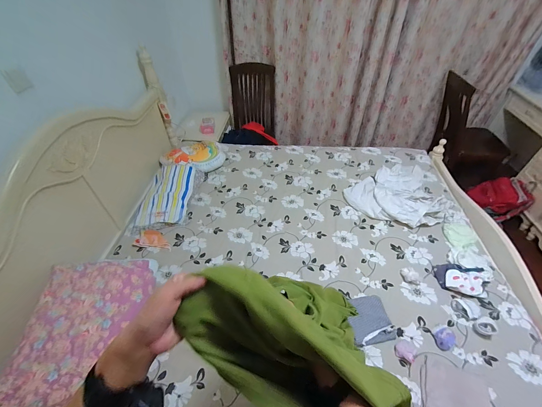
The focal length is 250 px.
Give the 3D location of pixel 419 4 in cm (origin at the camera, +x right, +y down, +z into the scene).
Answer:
(96.1, -128.9, 159.7)

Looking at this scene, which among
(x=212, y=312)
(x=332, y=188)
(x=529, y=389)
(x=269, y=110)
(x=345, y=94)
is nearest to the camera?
(x=212, y=312)

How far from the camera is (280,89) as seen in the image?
82.94 inches

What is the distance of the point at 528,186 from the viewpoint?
6.135 feet

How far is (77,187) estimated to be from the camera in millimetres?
1061

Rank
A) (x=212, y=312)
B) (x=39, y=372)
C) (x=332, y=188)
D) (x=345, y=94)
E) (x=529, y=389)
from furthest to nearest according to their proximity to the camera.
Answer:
(x=345, y=94) > (x=332, y=188) > (x=529, y=389) > (x=39, y=372) > (x=212, y=312)

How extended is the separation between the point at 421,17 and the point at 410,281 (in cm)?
171.9

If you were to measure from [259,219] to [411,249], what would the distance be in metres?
0.84

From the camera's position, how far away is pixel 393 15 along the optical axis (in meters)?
1.65

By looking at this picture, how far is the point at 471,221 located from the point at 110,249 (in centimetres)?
196.9

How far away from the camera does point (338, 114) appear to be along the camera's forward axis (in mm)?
2186

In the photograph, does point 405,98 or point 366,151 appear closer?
point 366,151

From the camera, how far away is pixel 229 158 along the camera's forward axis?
6.087 feet

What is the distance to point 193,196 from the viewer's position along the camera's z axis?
156.7cm

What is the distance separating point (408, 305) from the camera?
1098 millimetres

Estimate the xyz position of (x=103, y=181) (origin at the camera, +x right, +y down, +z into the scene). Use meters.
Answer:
(-0.818, -0.106, 1.206)

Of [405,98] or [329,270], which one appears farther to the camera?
[405,98]

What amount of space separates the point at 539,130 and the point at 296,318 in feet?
8.76

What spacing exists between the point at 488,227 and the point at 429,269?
450 mm

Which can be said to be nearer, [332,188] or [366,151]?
[332,188]

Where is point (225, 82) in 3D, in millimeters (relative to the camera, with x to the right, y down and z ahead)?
(-391, -1046, 2136)

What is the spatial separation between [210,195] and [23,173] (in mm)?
904

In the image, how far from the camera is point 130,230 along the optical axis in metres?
1.38
